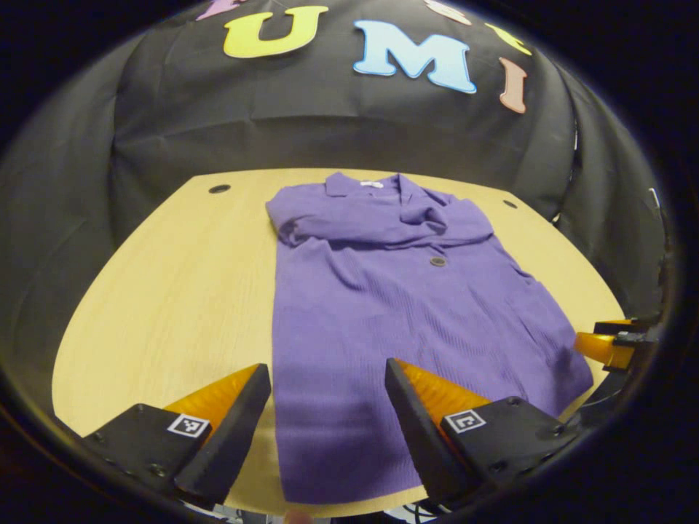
Query: Next: the surface at (480, 217) or the table @ (180, 277), which is closer to the camera? Reply in plain English.
Result: Of the surface at (480, 217) and the table @ (180, 277), the shallower in depth is the table @ (180, 277).
Query: What is the distance between the surface at (176, 282) and the garment @ (397, 306), measured point to point in millimeters? No need to be exact. Reply in plain English.
Result: As the crow flies, the surface at (176, 282) to the garment @ (397, 306) is 302 millimeters.
Query: need distance the surface at (427, 214) to the table @ (180, 277)
[millimeters] No need to be exact. Reply in plain English.
Result: Straight-line distance, the surface at (427, 214) to the table @ (180, 277): 417 millimeters.
Query: i need the depth for the surface at (377, 250)
[millimeters] No need to be exact. Reply in plain English.
Result: From where the picture was taken, the surface at (377, 250) is about 349 millimeters away.
Query: What's the depth to the surface at (427, 214) in millimeters? No need to be exact. Reply in plain English.
Result: The camera's distance to the surface at (427, 214) comes out to 394 millimeters.
Query: Give me the depth of the garment @ (397, 306). [millimeters] No need to be exact. Reply in plain English.
Result: The distance from the camera to the garment @ (397, 306) is 272 millimeters.
Query: Report the depth value at the surface at (322, 322). [millimeters] No need to be exact. Reply in plain English.
Result: The surface at (322, 322) is at a depth of 245 millimeters.
